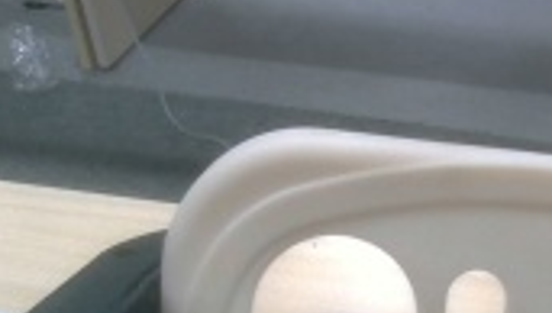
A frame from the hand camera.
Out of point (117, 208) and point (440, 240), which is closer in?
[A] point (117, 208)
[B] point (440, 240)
B

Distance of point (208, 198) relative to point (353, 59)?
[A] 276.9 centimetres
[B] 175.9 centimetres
B

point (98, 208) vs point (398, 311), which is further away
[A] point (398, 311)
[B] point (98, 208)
B

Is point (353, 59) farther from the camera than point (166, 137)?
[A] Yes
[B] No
A

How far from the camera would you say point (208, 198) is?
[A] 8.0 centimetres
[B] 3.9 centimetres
A

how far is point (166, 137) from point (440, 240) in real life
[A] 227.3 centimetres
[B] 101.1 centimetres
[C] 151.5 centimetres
C

